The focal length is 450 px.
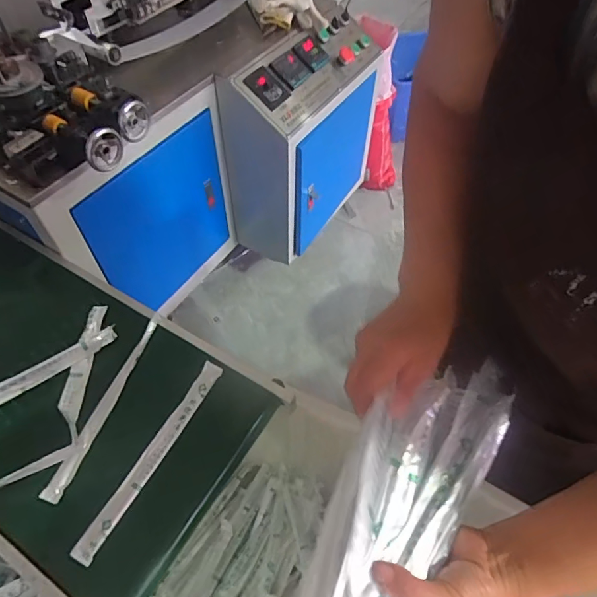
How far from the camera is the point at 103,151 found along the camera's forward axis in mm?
696

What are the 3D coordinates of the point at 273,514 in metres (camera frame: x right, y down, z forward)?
(-0.049, 0.427, 0.882)

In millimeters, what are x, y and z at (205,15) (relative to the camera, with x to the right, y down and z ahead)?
(-210, -635, 1018)

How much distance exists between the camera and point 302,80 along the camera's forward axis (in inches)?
38.05

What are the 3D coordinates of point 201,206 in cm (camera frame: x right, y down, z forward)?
(-23.4, -22.3, 109.1)

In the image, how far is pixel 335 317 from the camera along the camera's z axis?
50.22 inches

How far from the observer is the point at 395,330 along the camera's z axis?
1.183 ft

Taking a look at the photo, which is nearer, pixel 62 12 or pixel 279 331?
pixel 62 12

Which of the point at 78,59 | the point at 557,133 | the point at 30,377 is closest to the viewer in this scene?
the point at 557,133

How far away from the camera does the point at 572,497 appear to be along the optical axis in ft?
1.080

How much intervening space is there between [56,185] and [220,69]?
42.1 centimetres

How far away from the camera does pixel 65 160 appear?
0.720 meters

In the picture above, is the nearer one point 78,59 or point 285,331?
point 78,59

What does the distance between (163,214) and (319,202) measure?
39.4cm

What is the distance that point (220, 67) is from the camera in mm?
929

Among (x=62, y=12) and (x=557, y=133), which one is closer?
(x=557, y=133)

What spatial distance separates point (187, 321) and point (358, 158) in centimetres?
66.0

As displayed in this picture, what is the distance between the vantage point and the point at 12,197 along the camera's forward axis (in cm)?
70.7

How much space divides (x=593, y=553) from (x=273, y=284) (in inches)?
44.00

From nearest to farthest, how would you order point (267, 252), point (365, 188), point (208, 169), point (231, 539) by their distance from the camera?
point (231, 539)
point (208, 169)
point (267, 252)
point (365, 188)

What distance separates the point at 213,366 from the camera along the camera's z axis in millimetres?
649

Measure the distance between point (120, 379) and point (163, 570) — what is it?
25.1 cm

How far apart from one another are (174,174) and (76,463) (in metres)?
0.603
